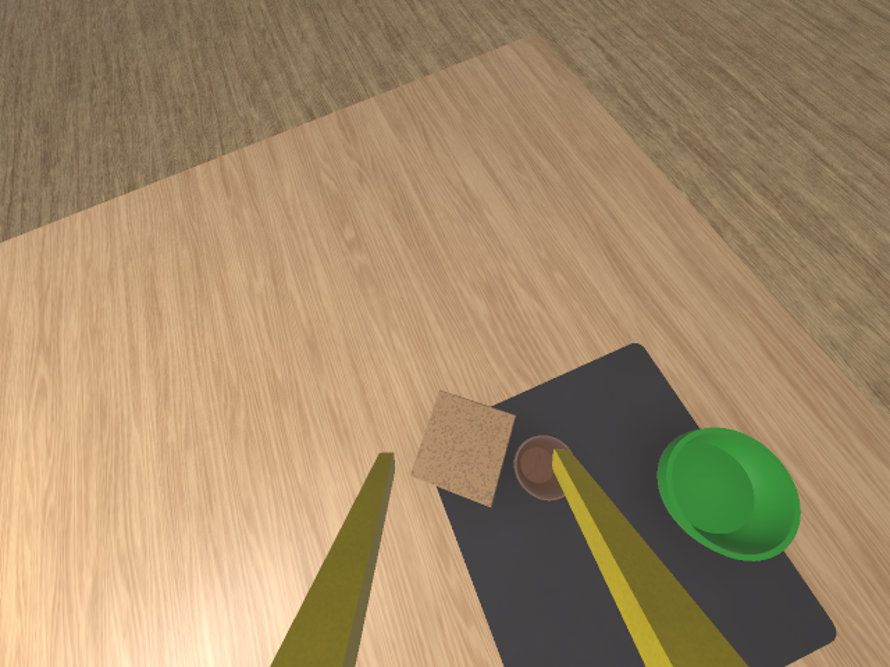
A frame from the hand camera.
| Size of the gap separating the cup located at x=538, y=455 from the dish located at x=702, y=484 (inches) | 2.7 |
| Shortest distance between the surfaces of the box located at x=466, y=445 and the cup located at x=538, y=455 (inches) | 0.3 |
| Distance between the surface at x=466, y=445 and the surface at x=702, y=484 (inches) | 8.0 |
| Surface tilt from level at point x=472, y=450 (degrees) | 0 |
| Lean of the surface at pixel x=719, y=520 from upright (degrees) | 90 |
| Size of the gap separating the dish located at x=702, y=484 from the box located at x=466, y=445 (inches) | 4.8 |
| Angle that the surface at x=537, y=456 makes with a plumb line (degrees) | 89 |
